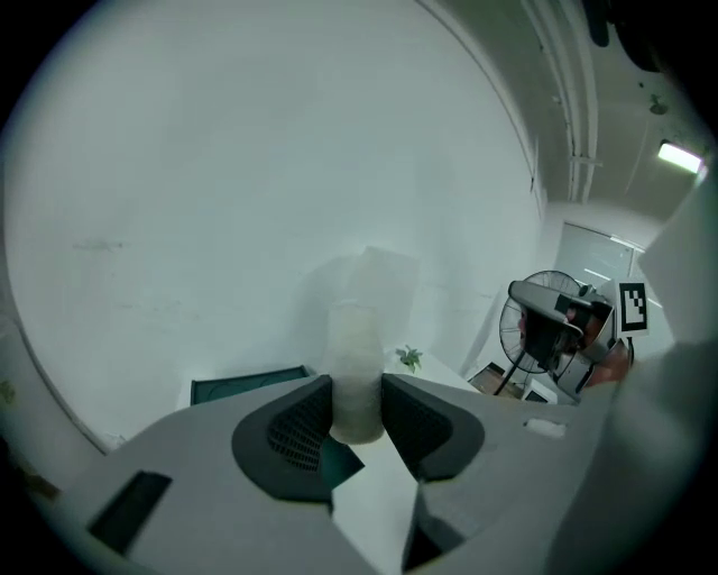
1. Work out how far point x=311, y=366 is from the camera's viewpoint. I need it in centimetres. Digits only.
42.9
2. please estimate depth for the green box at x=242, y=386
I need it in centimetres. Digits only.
25.9
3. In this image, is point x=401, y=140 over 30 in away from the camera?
no
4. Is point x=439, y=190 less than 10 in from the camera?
no
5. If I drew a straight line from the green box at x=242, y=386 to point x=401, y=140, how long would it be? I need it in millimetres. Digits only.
658
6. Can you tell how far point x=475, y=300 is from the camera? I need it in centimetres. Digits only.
81.5
